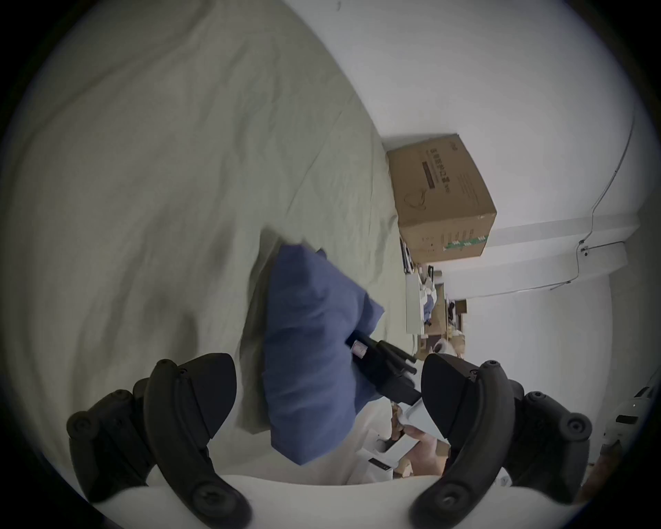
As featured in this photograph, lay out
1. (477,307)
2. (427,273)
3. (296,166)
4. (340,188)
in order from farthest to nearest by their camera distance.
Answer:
(477,307) > (427,273) > (340,188) > (296,166)

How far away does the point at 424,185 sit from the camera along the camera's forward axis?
892 millimetres

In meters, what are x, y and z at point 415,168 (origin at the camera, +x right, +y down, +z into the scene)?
(0.476, -0.549, 0.953)

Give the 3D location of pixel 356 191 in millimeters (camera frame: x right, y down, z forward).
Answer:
(54, -160, 401)

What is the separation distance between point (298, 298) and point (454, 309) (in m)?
3.155

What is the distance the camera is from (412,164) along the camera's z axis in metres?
0.968

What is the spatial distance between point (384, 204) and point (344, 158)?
0.999 feet

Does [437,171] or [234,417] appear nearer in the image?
[234,417]

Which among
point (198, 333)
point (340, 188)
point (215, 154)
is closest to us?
point (198, 333)

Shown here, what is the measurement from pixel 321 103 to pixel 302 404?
0.490 meters

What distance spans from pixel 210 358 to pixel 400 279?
0.730m

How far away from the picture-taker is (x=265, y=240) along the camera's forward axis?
0.171m

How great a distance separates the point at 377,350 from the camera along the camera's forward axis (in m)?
0.234

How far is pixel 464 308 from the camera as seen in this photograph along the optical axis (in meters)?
2.550

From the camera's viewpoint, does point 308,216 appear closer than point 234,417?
No

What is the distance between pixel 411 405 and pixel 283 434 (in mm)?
157

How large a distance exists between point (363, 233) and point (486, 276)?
10.143 feet

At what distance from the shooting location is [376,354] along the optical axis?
228mm

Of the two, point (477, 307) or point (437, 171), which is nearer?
point (437, 171)

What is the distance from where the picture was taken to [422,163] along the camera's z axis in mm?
941

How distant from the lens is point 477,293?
244.9cm

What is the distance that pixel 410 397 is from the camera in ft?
0.614

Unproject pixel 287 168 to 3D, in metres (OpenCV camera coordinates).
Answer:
(-0.051, -0.115, 0.210)
